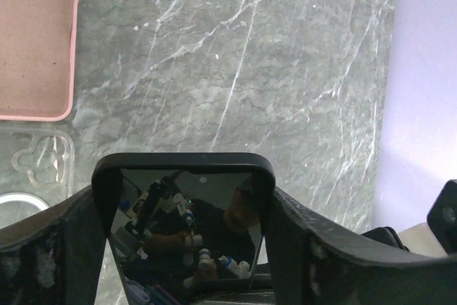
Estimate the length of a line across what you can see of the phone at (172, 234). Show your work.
Real span ≈ 6.8 cm
Endpoints: (106, 235), (262, 234)
Apparent span = sqrt((262 - 106)^2 + (235 - 234)^2) = 156 px
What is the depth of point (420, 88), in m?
0.59
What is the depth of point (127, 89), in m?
0.26
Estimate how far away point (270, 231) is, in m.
0.13
